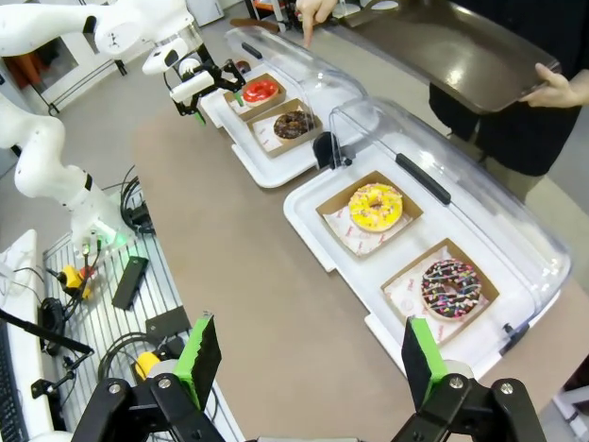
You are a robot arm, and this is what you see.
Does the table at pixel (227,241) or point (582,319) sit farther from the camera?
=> The table at pixel (227,241), I'd say.
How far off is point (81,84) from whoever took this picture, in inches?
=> 127.1 inches or so.
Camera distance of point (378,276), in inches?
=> Depth: 21.3 inches.
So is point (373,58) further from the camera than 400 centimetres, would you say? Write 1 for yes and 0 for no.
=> 0
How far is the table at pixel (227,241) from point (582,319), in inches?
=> About 26.5 inches, straight-line.
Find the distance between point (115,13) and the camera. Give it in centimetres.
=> Somewhere near 46.7 centimetres.
